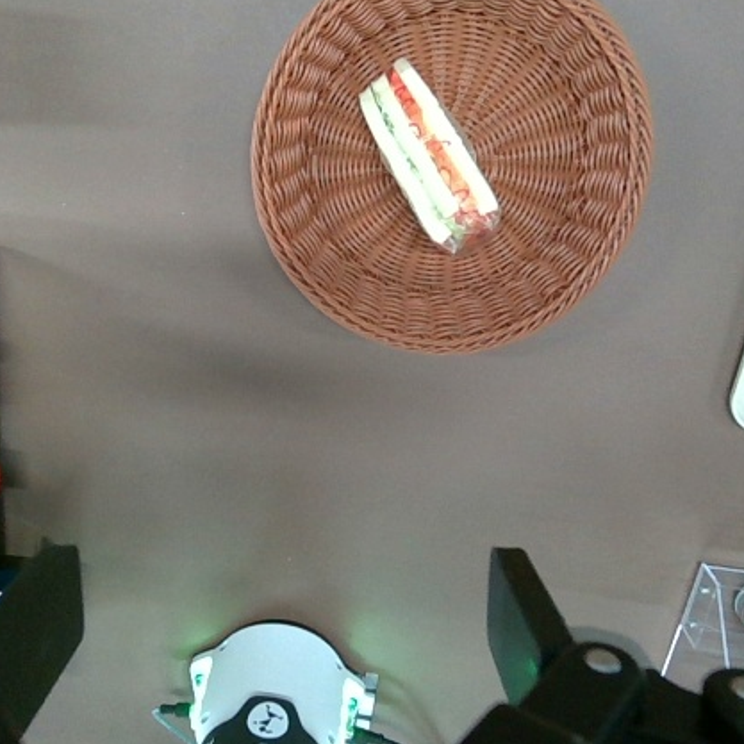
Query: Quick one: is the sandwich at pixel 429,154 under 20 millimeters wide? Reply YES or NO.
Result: NO.
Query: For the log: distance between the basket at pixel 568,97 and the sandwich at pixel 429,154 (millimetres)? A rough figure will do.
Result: Approximately 143 millimeters.
